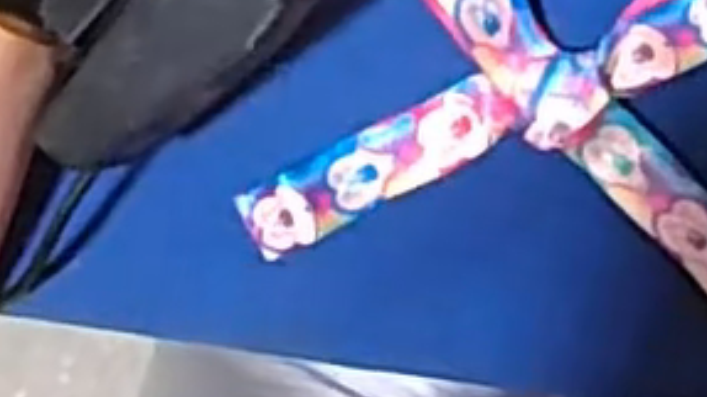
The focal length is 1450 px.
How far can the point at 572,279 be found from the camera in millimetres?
390

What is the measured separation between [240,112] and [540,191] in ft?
0.271

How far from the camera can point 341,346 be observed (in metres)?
0.400

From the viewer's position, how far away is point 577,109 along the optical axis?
37.3 cm

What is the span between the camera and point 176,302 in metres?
0.394

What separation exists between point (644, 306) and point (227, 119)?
0.399 feet

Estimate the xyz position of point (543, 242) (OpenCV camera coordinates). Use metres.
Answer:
(0.051, 0.012, 0.389)

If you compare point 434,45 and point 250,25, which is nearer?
point 250,25

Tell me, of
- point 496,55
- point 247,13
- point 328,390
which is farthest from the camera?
point 328,390

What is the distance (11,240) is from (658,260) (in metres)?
0.170

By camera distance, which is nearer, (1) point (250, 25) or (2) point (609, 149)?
(1) point (250, 25)

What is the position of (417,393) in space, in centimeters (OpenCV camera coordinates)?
(2.4, 7.4, 55.2)

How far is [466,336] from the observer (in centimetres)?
39.8

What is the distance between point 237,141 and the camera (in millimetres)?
388

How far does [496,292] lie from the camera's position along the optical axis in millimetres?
395

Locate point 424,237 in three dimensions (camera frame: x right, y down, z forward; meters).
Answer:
(0.019, 0.011, 0.392)

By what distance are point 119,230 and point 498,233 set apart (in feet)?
0.334

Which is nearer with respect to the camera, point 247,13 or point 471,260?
point 247,13

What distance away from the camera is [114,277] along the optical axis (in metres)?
0.391

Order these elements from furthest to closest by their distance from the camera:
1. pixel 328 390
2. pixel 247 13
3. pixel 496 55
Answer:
pixel 328 390 > pixel 496 55 > pixel 247 13

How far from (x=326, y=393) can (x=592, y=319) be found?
0.175m

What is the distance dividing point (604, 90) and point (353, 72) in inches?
2.61

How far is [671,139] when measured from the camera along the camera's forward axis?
382 mm
